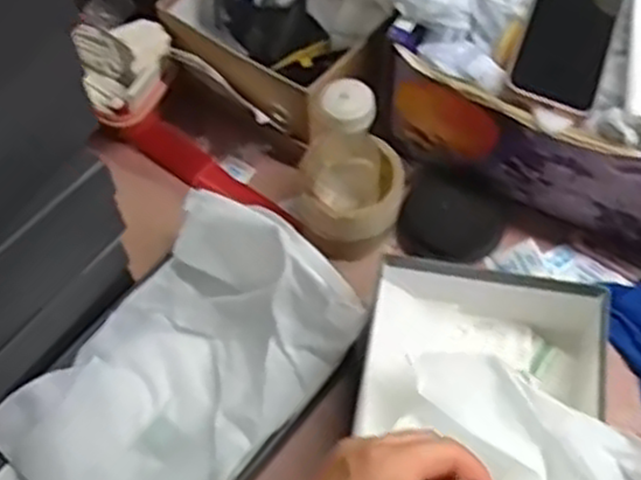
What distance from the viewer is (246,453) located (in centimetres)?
64.5

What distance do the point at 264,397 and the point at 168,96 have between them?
0.335m

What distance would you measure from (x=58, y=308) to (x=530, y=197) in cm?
42.1

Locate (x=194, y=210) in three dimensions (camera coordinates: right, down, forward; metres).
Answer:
(-0.110, -0.025, 0.714)

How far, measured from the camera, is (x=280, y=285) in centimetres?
65.1

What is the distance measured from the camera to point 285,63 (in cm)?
84.2

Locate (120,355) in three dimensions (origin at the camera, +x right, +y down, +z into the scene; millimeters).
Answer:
(-172, 99, 703)

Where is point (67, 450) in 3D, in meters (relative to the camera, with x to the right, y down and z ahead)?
(-0.203, 0.168, 0.655)

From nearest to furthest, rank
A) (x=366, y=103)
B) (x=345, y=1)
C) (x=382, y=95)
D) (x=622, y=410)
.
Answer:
(x=366, y=103), (x=622, y=410), (x=382, y=95), (x=345, y=1)

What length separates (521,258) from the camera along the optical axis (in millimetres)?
753

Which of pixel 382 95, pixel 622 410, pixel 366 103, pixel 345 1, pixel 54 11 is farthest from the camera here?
pixel 345 1

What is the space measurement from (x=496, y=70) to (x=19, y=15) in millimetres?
382

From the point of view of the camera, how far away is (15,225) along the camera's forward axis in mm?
563

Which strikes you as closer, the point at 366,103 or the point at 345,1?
the point at 366,103

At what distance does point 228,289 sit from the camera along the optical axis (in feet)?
2.390

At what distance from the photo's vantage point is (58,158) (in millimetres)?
575

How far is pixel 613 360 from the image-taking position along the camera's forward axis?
2.294ft

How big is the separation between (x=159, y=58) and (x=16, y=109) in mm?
286

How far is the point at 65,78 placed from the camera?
1.787 ft

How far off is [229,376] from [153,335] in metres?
0.080

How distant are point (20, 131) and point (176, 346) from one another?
256 millimetres

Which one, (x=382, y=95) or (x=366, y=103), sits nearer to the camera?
(x=366, y=103)

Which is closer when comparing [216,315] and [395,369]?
[395,369]
